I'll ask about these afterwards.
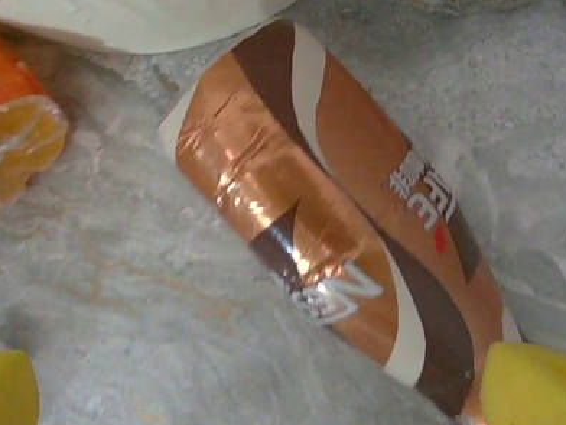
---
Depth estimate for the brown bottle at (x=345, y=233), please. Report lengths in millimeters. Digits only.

150

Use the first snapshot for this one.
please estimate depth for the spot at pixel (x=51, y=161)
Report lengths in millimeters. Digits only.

217

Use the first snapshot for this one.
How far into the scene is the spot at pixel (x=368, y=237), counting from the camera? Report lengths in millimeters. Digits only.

151

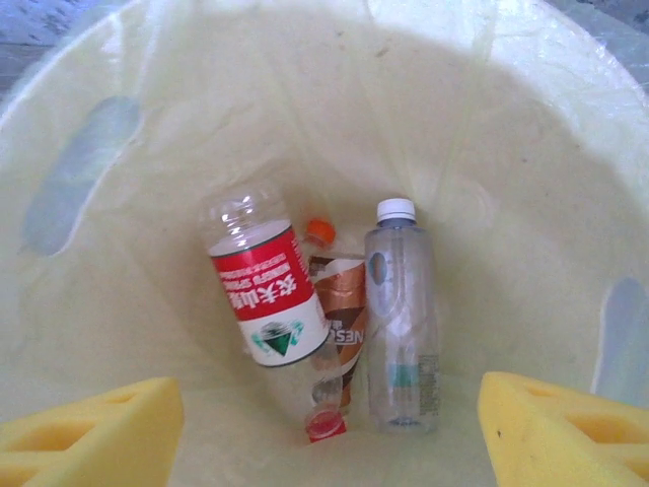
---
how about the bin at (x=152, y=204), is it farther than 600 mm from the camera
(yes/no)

no

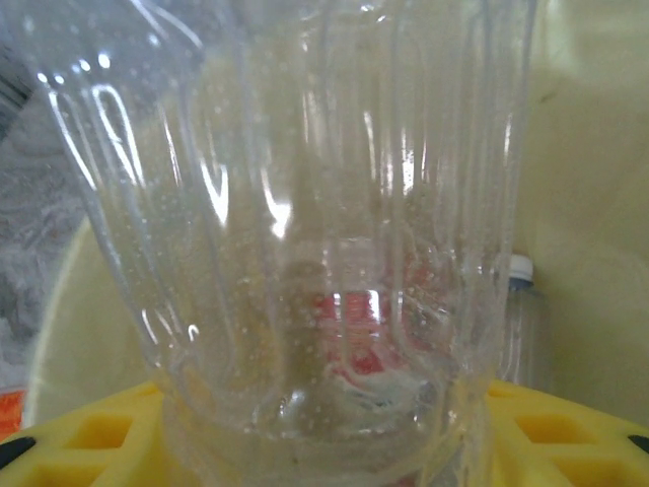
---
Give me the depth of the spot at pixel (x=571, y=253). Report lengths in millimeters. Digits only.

237

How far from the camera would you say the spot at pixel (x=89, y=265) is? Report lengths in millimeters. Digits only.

151

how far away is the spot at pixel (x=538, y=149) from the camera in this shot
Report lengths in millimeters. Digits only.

206

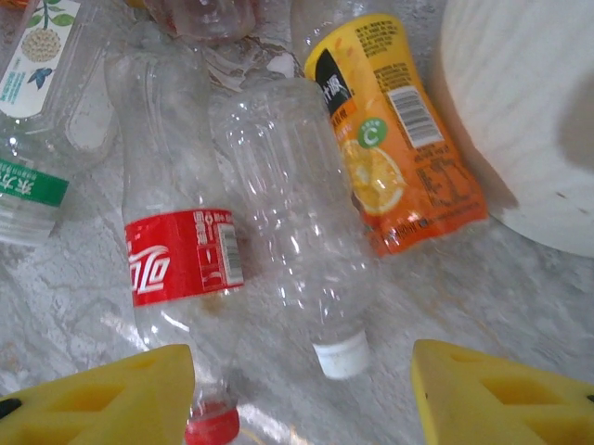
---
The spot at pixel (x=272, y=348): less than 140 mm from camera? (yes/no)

no

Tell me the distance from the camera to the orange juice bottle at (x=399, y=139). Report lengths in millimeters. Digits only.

182

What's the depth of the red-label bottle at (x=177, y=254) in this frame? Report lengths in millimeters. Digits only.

183

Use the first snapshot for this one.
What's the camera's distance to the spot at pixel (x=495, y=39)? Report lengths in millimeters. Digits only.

199

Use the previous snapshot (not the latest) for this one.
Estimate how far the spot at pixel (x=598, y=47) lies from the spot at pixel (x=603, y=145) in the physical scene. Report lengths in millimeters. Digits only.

49

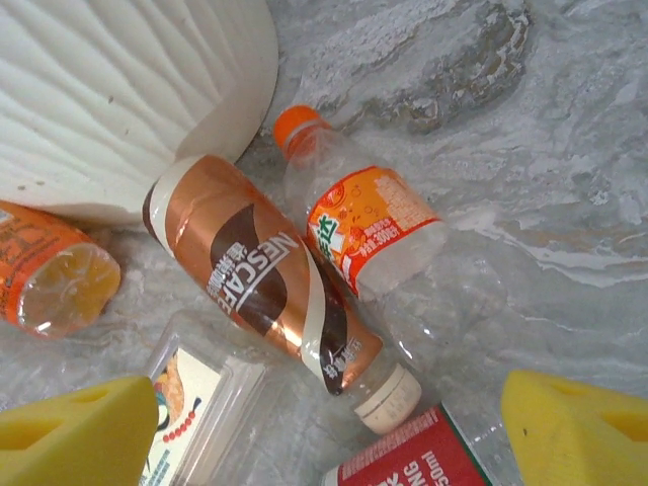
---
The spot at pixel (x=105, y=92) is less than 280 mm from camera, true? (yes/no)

yes

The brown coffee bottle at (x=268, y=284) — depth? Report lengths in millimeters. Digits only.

178

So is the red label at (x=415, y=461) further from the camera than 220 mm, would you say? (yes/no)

no

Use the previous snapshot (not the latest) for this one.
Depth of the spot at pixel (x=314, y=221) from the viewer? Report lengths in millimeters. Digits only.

192

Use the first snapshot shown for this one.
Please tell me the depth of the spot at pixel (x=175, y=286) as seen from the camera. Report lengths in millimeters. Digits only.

217

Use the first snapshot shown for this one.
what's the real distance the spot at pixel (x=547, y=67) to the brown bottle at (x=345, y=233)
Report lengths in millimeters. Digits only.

106

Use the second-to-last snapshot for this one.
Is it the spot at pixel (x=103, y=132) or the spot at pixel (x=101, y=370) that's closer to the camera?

spot at pixel (x=101, y=370)

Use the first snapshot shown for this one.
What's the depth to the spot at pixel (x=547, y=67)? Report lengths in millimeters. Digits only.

197

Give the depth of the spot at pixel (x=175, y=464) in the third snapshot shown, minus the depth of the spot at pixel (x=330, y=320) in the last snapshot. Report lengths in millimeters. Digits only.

-115

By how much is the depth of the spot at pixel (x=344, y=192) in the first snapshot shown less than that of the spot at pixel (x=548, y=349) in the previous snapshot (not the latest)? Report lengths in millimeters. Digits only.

68

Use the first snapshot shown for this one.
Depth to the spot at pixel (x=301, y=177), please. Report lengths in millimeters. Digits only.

148

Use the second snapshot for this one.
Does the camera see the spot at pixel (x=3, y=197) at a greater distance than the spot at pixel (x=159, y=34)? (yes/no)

no

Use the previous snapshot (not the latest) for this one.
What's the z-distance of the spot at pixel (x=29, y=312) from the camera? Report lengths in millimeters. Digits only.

252

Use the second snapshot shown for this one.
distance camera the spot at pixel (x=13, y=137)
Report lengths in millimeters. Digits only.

173

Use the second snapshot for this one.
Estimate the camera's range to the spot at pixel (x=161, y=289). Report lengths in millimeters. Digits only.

274

